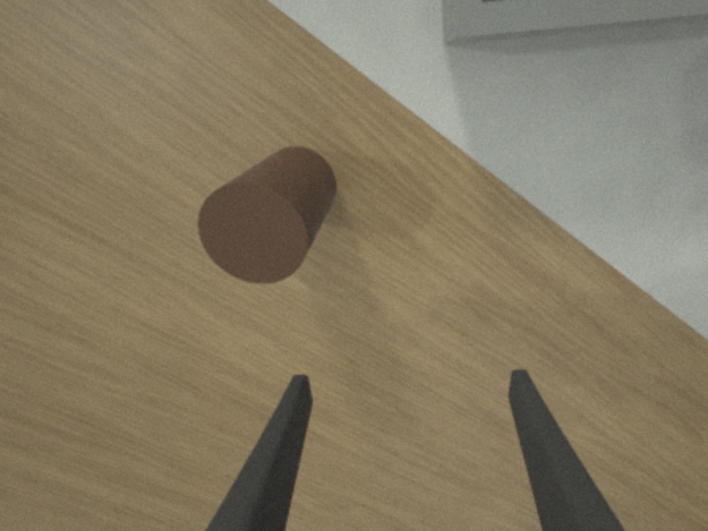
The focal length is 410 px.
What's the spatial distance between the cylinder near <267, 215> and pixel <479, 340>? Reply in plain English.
Going straight from the cylinder near <267, 215> to pixel <479, 340> covers 0.13 m.
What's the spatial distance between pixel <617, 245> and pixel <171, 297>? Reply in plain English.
Going straight from pixel <617, 245> to pixel <171, 297> covers 0.20 m.
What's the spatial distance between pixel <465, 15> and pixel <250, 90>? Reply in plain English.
Going straight from pixel <465, 15> to pixel <250, 90> covers 0.08 m.
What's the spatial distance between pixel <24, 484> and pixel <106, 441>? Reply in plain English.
Going straight from pixel <24, 484> to pixel <106, 441> covers 0.07 m.
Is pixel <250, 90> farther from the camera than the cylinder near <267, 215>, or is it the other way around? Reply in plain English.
Looking at pixel <250, 90> and the cylinder near <267, 215>, the one further back is pixel <250, 90>.
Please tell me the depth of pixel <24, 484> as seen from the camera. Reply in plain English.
The scene depth at pixel <24, 484> is 0.26 m.
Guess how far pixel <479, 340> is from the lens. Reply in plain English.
The range from the camera to pixel <479, 340> is 0.19 m.
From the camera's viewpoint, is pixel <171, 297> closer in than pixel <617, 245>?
no
